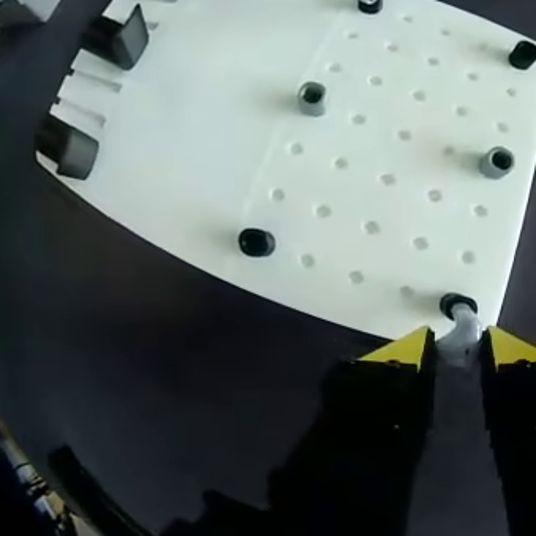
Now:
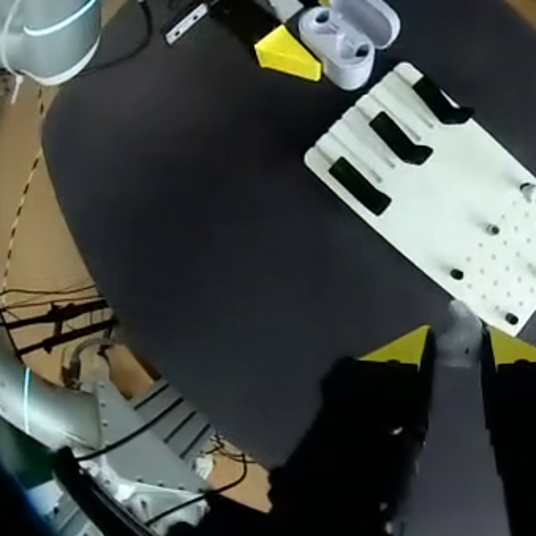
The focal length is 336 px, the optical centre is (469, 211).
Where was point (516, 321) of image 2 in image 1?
[473, 305]
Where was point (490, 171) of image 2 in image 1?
[287, 2]
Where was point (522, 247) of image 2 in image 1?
[410, 116]
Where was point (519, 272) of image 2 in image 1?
[427, 178]
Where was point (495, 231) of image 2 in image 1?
[319, 98]
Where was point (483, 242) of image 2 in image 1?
[301, 141]
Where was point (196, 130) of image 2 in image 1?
out of view
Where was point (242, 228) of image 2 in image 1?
out of view
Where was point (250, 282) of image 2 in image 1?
out of view
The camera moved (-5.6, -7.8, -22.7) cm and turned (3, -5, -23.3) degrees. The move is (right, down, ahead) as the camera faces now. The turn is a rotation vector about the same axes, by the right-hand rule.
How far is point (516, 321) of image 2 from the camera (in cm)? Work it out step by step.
In image 1: (473, 305)
Lens distortion: too large to triangulate
Estimated depth ~ 35.2 cm
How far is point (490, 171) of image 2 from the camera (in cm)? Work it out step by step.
In image 1: (287, 2)
Lens distortion: too large to triangulate
Estimated depth ~ 36.2 cm
